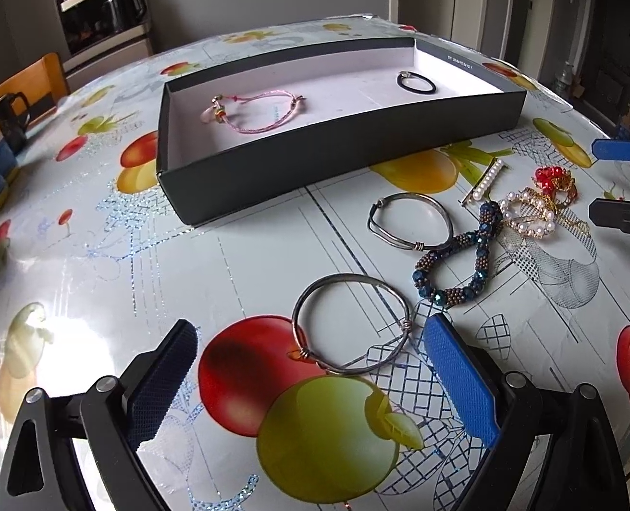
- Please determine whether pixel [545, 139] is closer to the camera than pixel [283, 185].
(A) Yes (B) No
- (B) No
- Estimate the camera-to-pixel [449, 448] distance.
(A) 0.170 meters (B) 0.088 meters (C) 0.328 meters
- (B) 0.088 meters
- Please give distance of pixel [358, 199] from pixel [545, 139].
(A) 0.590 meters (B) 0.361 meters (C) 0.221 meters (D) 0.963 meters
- (C) 0.221 meters
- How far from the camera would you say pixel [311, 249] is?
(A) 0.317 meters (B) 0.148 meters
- (B) 0.148 meters
